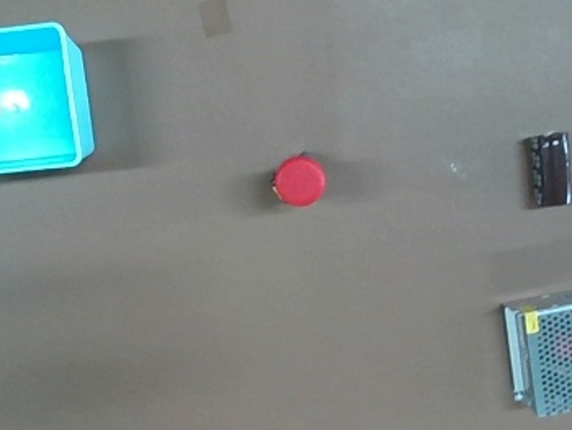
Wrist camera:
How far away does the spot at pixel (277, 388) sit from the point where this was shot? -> 23.3 in
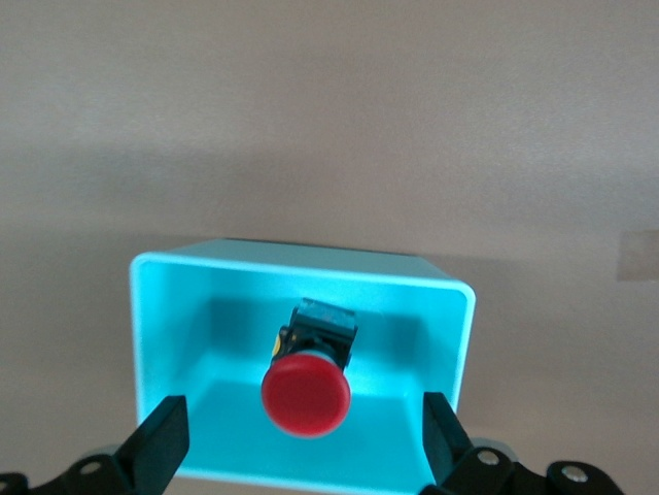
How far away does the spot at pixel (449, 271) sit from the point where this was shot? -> 9.1 in
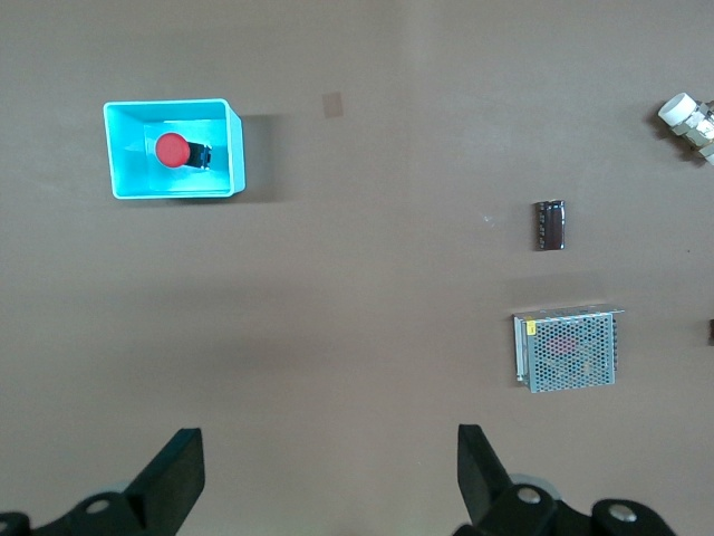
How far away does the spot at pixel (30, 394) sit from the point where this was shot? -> 24.6 in
